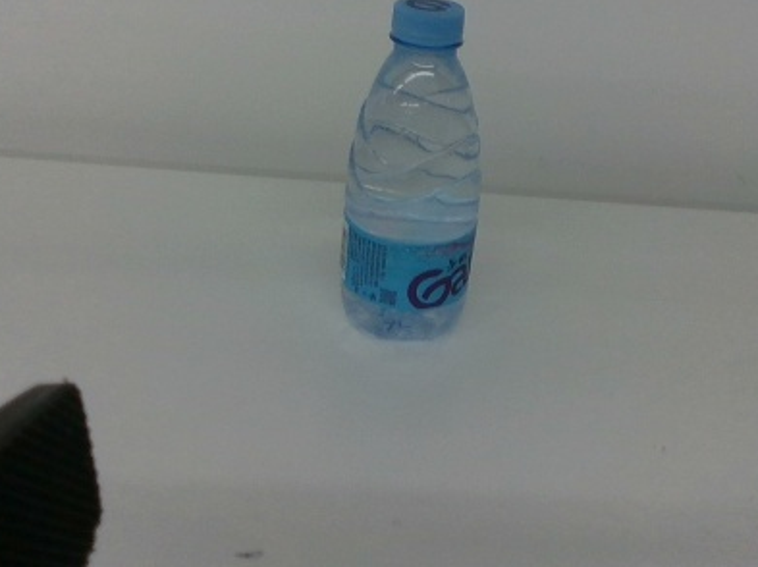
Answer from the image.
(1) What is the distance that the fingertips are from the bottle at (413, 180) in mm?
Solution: The gap from the gripper tips to the bottle at (413, 180) is around 273 mm.
